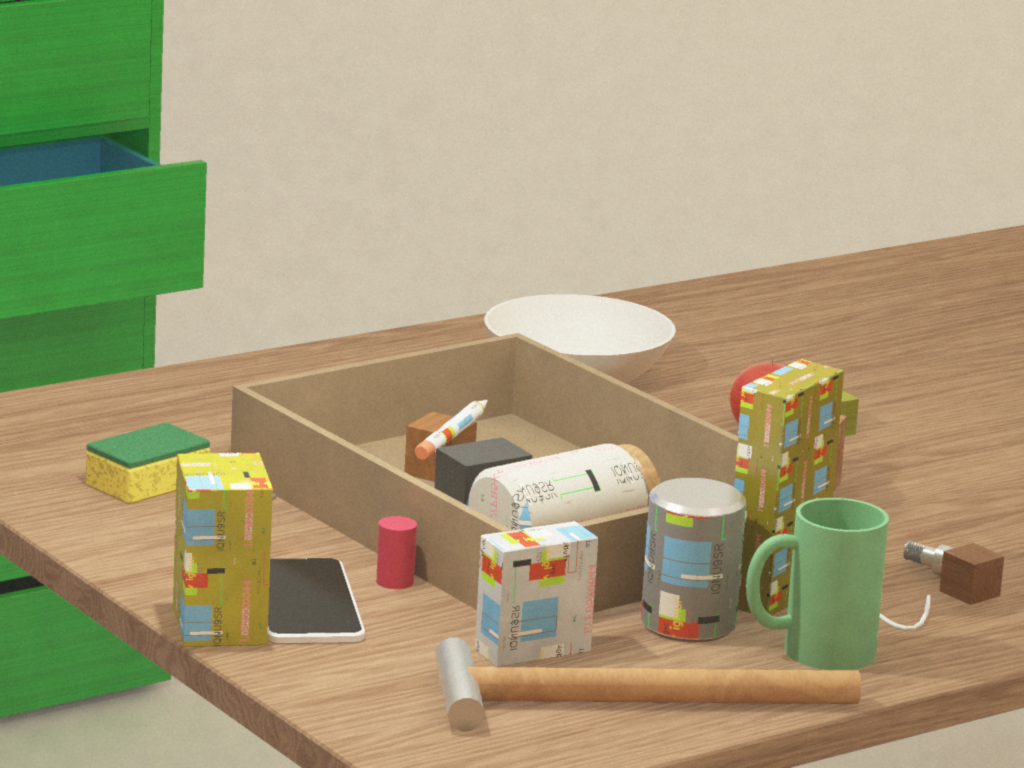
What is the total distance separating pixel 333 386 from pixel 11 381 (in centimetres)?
107.8

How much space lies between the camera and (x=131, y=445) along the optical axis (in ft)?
10.443

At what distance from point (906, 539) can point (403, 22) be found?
444.5 cm

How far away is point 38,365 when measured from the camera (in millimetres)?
4291

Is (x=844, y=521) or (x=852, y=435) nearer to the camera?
(x=844, y=521)

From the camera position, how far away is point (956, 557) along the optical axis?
3.055 metres

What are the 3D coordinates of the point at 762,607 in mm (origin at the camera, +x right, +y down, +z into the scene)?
(190, 169, 2915)

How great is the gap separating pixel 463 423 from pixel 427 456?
0.064 m

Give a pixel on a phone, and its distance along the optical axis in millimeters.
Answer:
(311, 603), 2959 millimeters

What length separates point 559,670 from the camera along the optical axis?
282.0cm

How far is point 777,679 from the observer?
2834 millimetres

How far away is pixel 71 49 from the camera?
4193 mm

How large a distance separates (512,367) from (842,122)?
12.039ft

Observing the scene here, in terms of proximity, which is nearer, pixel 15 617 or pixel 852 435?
pixel 852 435

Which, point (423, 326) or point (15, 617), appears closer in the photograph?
point (423, 326)

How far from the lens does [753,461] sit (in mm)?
2973

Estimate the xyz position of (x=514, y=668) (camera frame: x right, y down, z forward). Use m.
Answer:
(0.002, 0.208, 2.819)

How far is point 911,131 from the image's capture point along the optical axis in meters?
6.952

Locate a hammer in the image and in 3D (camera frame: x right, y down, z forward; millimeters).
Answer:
[627,685], at (85, 221, 2819)
